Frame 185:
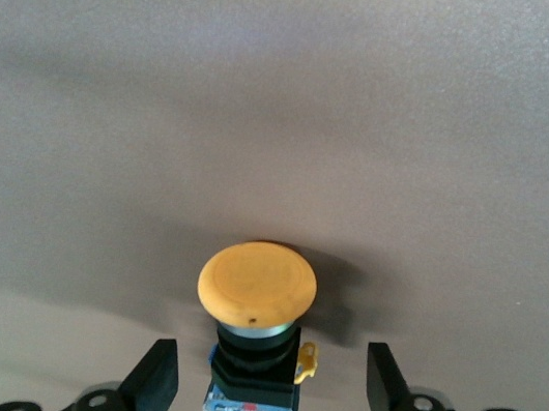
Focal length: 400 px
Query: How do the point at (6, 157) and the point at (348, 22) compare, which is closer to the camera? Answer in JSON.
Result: {"answer": "point at (348, 22)"}
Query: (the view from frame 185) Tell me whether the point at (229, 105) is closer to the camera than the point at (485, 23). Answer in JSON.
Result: {"answer": false}
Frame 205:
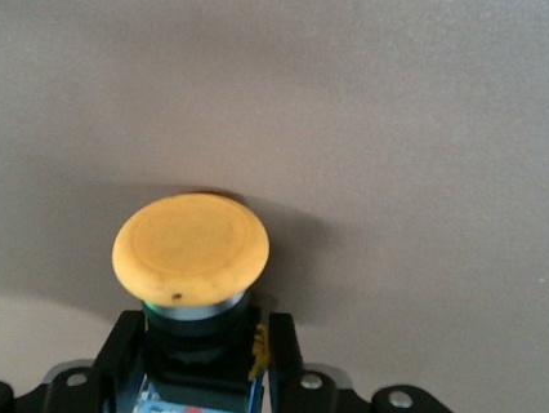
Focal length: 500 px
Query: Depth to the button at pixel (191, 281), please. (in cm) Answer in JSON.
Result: {"answer_cm": 11.7}
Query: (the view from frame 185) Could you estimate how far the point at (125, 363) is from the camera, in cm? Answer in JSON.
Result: {"answer_cm": 19.5}
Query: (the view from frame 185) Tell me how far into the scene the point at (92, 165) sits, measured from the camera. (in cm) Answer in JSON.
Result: {"answer_cm": 14.5}
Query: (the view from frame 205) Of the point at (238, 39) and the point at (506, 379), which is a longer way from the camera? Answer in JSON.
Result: {"answer": "point at (506, 379)"}
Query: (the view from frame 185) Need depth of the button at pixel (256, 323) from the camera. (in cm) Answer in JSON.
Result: {"answer_cm": 12.0}
